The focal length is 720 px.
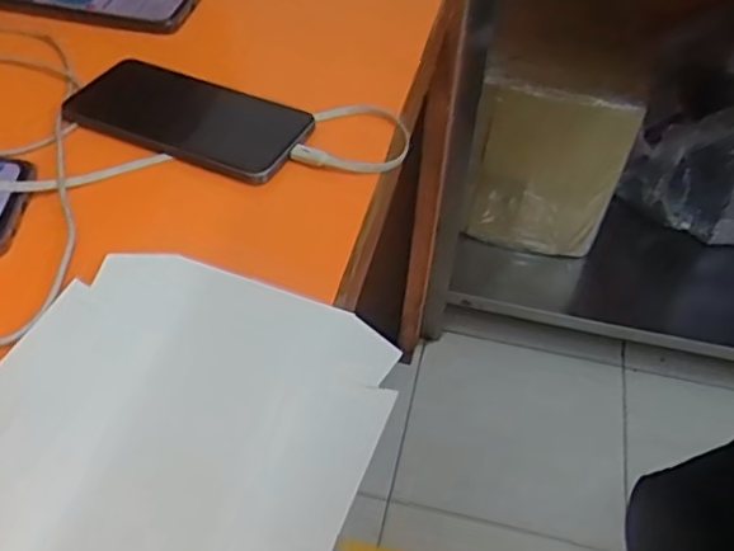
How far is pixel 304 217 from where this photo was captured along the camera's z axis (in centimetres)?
46.0

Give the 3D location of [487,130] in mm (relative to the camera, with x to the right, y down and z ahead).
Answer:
(199, -241, 1188)

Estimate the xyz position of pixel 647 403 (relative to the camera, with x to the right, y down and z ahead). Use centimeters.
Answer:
(50.3, 22.9, 128.9)

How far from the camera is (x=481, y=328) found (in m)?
1.400

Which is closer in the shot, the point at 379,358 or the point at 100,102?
the point at 379,358

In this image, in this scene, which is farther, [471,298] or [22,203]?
[471,298]

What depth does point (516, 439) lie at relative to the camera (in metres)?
1.257

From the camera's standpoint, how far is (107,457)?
0.309 metres

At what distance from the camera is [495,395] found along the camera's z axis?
131.9 cm

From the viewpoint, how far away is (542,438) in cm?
125.6

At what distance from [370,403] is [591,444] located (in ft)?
3.298

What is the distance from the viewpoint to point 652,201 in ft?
4.418

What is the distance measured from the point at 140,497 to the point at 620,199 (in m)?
1.246

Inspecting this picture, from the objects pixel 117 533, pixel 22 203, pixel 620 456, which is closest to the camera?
pixel 117 533

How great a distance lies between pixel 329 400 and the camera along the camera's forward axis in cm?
33.8

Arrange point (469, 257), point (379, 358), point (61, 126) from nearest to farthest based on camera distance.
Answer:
1. point (379, 358)
2. point (61, 126)
3. point (469, 257)

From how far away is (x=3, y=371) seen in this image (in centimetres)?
34.2

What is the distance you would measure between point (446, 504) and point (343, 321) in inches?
34.62

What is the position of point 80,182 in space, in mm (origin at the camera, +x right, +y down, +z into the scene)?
(-177, -58, 442)

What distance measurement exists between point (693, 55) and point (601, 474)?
74.4 cm

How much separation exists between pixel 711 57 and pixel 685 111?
14.0cm

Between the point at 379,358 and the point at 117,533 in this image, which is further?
the point at 379,358

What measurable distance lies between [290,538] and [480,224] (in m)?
1.078
